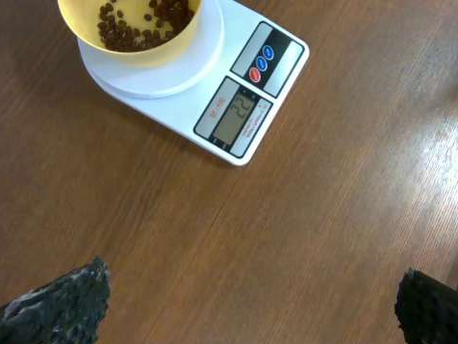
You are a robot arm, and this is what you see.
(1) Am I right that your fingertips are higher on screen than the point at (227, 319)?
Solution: Yes.
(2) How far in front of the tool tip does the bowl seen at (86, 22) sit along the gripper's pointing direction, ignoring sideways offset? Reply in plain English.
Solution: That'd be 232 mm.
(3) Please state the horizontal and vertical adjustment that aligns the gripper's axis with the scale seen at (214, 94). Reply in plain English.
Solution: The move is 44 mm left and 6 mm up.
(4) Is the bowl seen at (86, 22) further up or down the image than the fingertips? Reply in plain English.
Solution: In the image, the bowl seen at (86, 22) appears further up.
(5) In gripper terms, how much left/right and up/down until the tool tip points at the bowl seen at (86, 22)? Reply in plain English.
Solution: 152 mm left and 72 mm up.
